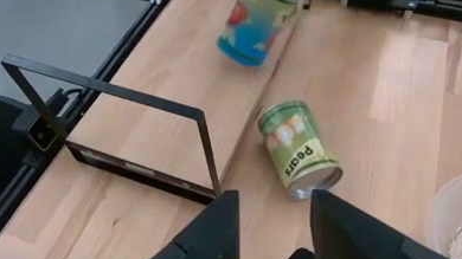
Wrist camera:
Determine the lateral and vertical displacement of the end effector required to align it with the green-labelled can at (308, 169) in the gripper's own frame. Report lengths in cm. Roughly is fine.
Go 6 centimeters to the right and 11 centimeters down.

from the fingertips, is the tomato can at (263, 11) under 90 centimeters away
yes

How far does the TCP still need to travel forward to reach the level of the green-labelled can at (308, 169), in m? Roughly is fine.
Estimated 0.28 meters.

